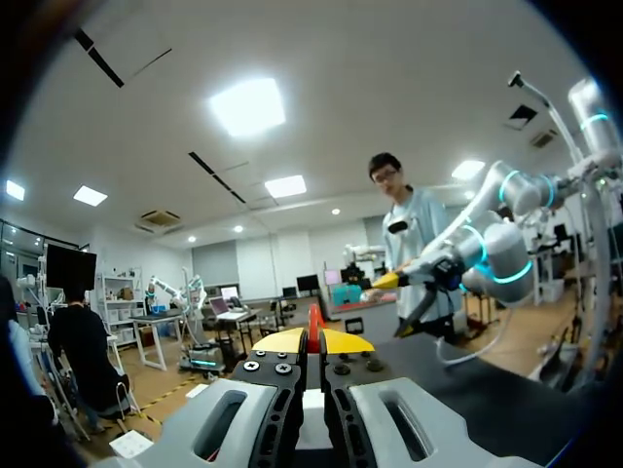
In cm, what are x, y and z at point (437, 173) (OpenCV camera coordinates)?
(246.3, -138.0, 350.6)

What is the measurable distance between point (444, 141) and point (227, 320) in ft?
12.548

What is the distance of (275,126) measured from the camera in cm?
190.7

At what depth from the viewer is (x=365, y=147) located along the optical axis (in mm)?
2550

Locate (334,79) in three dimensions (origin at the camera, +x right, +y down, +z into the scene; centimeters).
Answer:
(16.0, -141.5, 139.7)

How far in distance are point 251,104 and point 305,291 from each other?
3.941m

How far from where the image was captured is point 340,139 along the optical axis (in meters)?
2.321

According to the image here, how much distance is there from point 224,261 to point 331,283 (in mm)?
2791

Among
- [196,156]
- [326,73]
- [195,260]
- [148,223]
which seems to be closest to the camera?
[326,73]

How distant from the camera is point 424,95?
1.548 metres

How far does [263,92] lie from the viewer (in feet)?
4.396

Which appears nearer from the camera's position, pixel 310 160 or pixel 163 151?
pixel 163 151

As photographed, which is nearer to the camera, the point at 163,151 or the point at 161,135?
the point at 161,135

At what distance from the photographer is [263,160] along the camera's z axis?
8.087 ft

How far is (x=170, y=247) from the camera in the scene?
4.742m

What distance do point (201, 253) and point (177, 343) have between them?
2.614 meters

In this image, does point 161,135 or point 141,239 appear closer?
point 161,135

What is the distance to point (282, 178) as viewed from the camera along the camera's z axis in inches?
119.62

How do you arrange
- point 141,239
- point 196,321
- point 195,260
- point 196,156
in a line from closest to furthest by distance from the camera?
point 196,156, point 196,321, point 141,239, point 195,260

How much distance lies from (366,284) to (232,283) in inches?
128.75

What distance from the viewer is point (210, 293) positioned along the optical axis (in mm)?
5077

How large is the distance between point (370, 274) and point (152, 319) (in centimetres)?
469.8

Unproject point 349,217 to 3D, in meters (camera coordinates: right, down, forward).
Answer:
(0.840, -0.575, 5.066)
